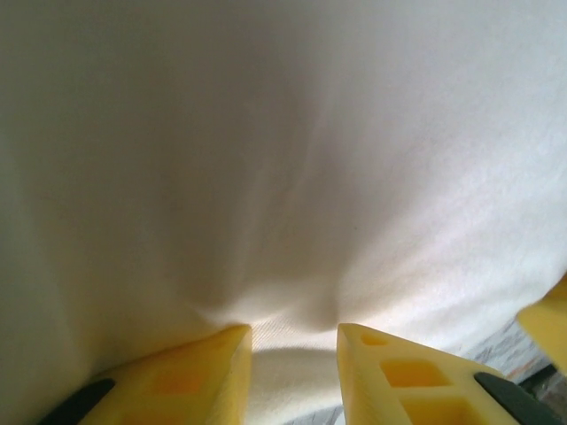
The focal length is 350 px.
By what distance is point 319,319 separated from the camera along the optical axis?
0.106 meters

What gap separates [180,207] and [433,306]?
124 mm

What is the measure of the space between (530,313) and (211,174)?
0.207 metres

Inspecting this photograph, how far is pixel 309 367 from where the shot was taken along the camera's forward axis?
4.73 inches

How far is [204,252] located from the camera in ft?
0.232

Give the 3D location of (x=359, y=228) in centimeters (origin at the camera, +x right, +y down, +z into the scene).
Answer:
(2.0, 0.4, 9.3)

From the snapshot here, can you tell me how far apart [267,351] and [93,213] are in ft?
0.224

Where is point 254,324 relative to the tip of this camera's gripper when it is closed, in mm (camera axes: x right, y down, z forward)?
(-10, -4, -1)

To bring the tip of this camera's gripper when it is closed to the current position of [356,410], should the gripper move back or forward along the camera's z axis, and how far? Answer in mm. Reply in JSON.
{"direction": "back", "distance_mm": 22}

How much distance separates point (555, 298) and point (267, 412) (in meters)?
0.171

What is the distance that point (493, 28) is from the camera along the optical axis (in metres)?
0.076

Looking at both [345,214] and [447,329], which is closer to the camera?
[345,214]

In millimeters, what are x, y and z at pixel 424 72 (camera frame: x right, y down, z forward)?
(30, -30, 74)

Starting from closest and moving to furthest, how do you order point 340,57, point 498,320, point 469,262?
point 340,57, point 469,262, point 498,320

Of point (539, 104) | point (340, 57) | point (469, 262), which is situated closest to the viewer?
point (340, 57)

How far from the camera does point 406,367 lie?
71 millimetres

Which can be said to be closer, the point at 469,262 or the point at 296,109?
the point at 296,109

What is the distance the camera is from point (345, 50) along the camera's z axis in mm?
61

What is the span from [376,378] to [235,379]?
0.031 meters

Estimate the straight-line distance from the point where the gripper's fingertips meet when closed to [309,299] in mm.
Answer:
12

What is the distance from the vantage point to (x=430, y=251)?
11.7 cm

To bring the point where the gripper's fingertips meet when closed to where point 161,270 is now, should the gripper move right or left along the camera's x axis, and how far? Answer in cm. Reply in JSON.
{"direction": "left", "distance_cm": 2.6}

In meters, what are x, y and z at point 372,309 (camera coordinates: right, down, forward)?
(0.030, 0.033, 0.119)

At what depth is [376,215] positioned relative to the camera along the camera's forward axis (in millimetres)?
94

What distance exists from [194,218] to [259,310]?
36 millimetres

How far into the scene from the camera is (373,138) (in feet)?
0.254
